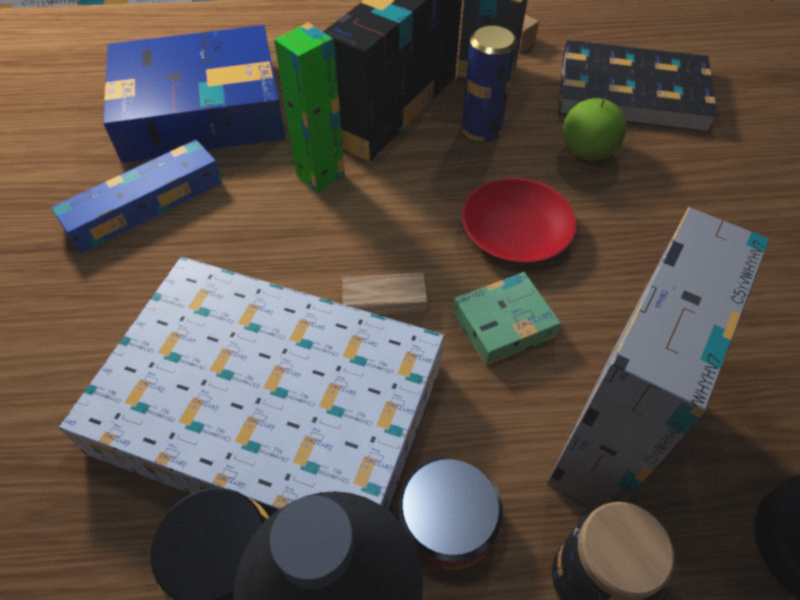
<question>I'd like the distance from the camera to the block at <386, 293>. Give it in cm. Digits only.</question>
<answer>66.3</answer>
<question>Estimate depth: the bowl at <518, 219>. Give it in cm. Digits only.</question>
<answer>74.6</answer>
<question>Work out how far the can at <450, 512> is from the camera's viewpoint. Give it in cm. Digits only.</question>
<answer>51.7</answer>
<question>What's the range from the camera to the box at <191, 92> (cm)? Digits only.</question>
<answer>78.7</answer>
<question>How far is the spot at <274, 340> from me, looking through this camera (cm)? Digits only.</question>
<answer>58.5</answer>
<question>The spot at <226, 430> vs the spot at <614, 286>: is the first one farther from the camera?</question>
<answer>nope</answer>
